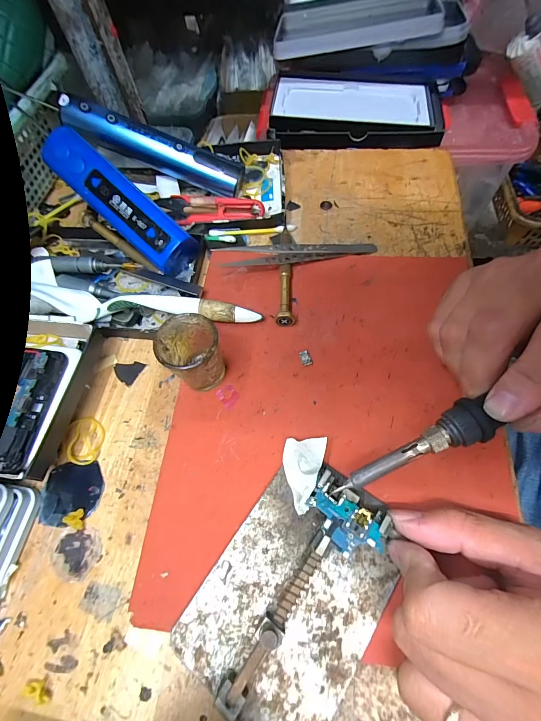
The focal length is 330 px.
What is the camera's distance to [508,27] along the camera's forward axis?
386mm

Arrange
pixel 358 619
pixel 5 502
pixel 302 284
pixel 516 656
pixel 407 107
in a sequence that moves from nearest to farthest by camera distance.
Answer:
pixel 516 656 < pixel 358 619 < pixel 5 502 < pixel 302 284 < pixel 407 107

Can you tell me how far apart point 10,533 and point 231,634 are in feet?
0.441

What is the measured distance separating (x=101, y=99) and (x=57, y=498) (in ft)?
1.059

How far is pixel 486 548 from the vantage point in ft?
0.502

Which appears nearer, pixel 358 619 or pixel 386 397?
pixel 358 619

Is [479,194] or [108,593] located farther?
[479,194]

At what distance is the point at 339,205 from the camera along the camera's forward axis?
302 mm

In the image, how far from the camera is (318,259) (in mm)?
265

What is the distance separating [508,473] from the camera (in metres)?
0.190

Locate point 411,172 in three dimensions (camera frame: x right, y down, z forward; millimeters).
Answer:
(134, -178, 313)

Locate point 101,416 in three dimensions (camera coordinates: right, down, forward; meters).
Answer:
(-0.116, 0.039, 0.227)

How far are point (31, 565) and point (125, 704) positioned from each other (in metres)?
0.088

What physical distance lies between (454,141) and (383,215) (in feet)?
0.626

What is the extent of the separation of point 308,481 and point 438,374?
0.370ft

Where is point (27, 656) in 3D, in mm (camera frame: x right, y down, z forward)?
(-126, 153, 171)

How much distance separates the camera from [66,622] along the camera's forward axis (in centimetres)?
17.7

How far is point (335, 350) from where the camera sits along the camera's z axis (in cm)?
23.2

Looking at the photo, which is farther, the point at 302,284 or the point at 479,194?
the point at 479,194

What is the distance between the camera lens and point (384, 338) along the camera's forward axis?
0.767 feet

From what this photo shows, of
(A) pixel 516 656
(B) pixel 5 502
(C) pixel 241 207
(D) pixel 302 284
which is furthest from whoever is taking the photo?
(C) pixel 241 207

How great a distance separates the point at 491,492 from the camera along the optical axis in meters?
0.186

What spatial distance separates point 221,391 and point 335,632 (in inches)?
5.66
